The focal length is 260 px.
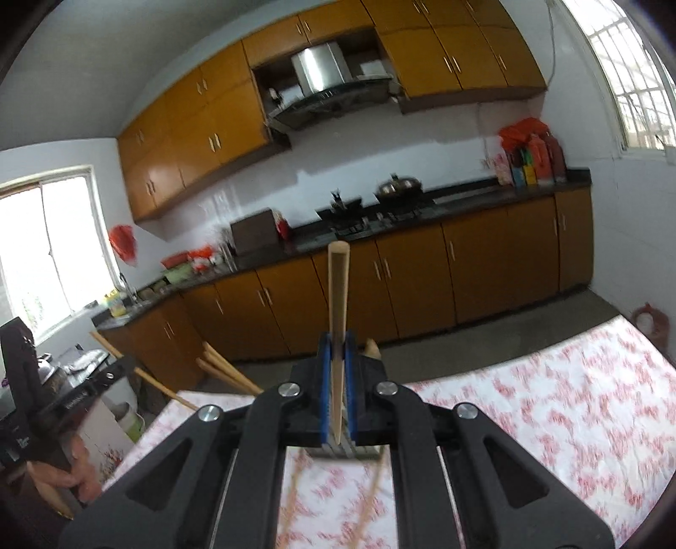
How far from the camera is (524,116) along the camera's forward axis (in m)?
1.389

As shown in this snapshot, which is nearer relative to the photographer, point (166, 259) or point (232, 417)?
point (232, 417)

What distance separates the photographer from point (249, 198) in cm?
205.0

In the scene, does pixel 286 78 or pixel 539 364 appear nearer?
pixel 539 364

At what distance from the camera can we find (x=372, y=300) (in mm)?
1539

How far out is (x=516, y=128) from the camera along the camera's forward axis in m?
1.352

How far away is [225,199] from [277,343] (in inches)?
52.29

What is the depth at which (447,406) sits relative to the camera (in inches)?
15.17

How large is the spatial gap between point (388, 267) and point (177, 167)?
70.00 inches

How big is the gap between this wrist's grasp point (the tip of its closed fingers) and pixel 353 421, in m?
0.060

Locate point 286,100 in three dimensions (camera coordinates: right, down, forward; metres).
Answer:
(-0.402, -1.399, 1.706)

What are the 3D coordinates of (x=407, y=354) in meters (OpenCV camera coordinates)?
(0.435, 0.483, 1.513)

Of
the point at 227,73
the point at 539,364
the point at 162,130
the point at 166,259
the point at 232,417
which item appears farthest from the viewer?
the point at 166,259

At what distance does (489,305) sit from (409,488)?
1.675 meters

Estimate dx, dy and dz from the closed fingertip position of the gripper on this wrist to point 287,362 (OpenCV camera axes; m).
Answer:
(-0.363, 0.602, 1.677)

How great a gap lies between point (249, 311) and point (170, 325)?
2.147ft

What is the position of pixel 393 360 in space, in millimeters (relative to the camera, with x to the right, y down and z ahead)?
(348, 515, 1506)

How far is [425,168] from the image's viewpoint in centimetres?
173.1

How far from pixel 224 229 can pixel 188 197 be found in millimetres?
521

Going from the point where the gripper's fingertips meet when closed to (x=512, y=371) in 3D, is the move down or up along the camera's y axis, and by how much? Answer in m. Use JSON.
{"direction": "down", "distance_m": 0.148}

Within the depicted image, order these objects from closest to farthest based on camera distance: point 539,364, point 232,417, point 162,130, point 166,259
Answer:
1. point 232,417
2. point 539,364
3. point 162,130
4. point 166,259

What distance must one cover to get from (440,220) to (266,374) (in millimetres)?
1527

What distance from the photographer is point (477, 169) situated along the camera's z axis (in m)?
1.646

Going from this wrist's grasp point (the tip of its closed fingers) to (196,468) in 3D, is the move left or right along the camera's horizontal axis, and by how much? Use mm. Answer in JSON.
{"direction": "left", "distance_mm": 36}

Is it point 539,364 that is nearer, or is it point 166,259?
point 539,364

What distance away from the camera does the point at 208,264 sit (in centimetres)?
215.2

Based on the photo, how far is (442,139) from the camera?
163.0 centimetres
